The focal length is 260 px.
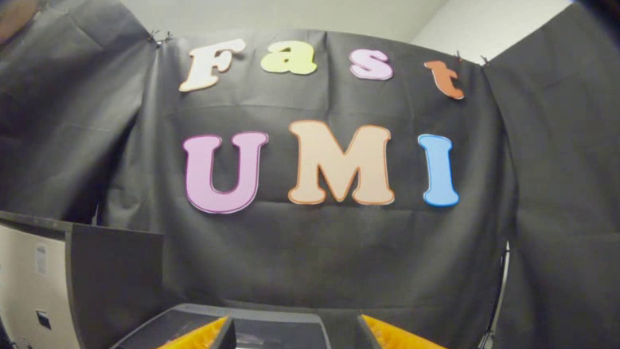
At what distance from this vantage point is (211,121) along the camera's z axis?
0.659 meters

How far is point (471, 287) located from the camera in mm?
556

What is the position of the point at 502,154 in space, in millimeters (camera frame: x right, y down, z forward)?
(635, -108, 695)

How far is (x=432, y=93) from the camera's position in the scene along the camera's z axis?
741mm

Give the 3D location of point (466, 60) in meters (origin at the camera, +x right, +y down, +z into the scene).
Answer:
(0.639, -0.570, 0.838)

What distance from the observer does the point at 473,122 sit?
2.386 ft

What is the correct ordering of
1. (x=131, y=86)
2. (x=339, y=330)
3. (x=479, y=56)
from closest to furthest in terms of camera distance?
(x=339, y=330), (x=131, y=86), (x=479, y=56)

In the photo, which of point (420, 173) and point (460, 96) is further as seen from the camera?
point (460, 96)

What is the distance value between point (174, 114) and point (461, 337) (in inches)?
43.52

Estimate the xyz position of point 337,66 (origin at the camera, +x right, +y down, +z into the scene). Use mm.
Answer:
(87, -386, 744)

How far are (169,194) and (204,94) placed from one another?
0.340 m

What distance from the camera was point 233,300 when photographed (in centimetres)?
52.0

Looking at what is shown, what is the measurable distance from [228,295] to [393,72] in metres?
0.870

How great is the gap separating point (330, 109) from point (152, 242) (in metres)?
0.554

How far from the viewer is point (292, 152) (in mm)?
629

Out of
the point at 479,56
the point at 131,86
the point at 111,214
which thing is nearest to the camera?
the point at 111,214

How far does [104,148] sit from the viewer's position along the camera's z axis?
0.610m

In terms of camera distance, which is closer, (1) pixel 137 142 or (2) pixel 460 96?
(1) pixel 137 142

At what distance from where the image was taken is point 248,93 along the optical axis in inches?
27.04

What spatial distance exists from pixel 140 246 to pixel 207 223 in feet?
0.690

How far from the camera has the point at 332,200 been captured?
600 millimetres

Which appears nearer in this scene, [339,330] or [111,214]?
[339,330]

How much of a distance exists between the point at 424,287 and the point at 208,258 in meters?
0.541
